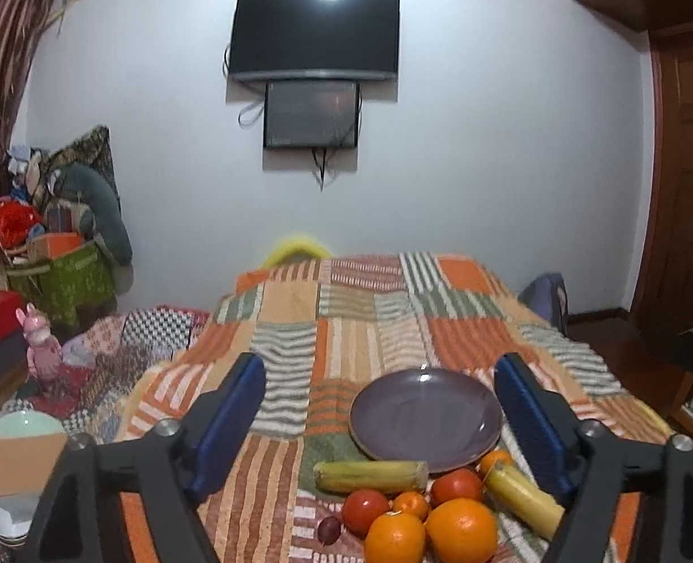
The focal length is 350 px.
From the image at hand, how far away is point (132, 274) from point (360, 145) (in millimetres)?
1277

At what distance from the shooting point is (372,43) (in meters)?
1.207

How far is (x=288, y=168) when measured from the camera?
56.54 inches

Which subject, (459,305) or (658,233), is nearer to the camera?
(459,305)

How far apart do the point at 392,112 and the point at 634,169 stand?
5.267 feet

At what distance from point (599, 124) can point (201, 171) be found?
6.934ft

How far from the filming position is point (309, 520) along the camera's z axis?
275mm

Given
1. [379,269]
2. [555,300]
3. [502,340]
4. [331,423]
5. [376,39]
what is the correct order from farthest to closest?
[555,300] → [376,39] → [379,269] → [502,340] → [331,423]

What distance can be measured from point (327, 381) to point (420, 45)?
1477 mm

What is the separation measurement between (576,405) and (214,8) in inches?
73.73

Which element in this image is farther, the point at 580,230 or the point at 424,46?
the point at 580,230

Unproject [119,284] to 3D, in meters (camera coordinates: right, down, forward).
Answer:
(-1.187, 0.029, 1.530)

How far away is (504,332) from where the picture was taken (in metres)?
0.636

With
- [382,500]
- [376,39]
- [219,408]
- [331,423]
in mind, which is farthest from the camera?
[376,39]

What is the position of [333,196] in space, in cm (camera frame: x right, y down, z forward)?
(-6.0, -37.2, 149.0)

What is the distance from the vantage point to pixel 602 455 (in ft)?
0.197

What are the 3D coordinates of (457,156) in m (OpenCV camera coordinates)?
(0.501, -0.573, 1.465)

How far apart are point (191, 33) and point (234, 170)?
0.718 m

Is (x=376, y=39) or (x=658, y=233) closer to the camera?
(x=376, y=39)

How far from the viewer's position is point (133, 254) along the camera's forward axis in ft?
4.897

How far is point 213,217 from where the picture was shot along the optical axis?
58.10 inches

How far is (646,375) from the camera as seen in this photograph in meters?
1.277

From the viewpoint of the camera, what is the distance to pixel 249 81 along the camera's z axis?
1.283m
